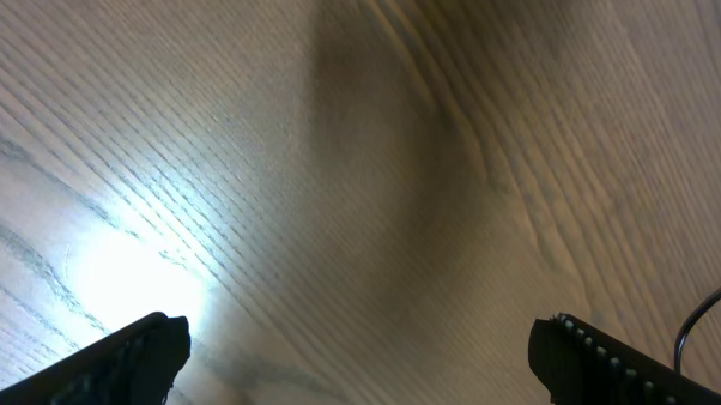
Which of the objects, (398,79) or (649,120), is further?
(649,120)

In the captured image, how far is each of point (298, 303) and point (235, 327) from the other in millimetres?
45

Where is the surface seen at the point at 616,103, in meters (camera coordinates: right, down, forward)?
(0.185, -0.071, 0.278)

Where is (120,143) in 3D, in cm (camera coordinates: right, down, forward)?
(-13.6, -3.3, 21.9)

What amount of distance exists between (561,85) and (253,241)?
23.2cm

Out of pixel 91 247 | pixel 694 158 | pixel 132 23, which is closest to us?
pixel 132 23

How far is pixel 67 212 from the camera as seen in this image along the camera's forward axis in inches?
8.73

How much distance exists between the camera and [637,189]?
0.300 m

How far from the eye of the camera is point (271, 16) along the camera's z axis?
21.8cm

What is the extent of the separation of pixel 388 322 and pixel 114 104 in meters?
0.222

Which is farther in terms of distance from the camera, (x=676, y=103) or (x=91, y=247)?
(x=676, y=103)

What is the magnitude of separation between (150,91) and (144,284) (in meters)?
0.117

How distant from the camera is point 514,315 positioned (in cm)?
30.5

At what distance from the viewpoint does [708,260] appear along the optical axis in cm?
33.5

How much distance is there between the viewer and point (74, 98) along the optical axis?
20.9 cm

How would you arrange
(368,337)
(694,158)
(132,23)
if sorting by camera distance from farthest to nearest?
(694,158) → (368,337) → (132,23)

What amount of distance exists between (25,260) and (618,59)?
0.401 meters

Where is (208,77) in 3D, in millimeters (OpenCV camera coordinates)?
(-86, -71, 220)

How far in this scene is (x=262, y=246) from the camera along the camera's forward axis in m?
0.250

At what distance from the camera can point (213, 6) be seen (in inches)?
8.32

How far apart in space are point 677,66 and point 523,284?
0.196 meters

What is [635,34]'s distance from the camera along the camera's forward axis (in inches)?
10.53
